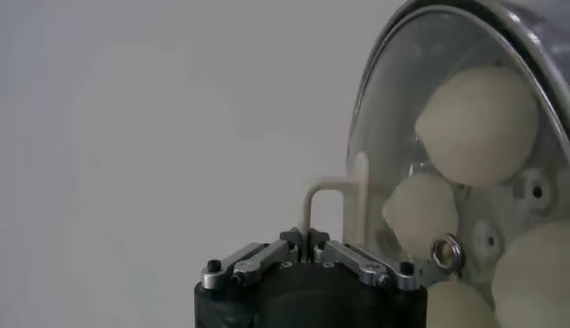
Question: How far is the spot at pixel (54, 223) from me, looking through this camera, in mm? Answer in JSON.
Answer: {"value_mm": 500}

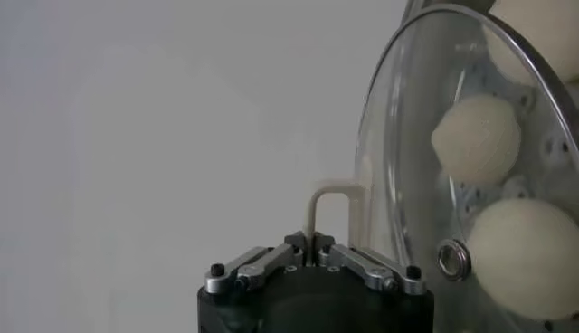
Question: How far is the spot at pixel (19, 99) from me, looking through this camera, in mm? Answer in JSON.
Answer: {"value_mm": 482}

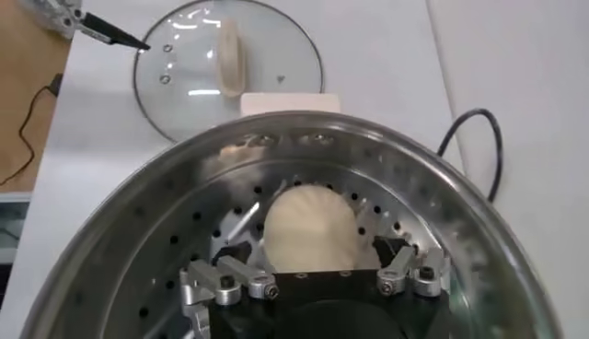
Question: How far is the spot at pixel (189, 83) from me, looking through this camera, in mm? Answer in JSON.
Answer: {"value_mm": 444}

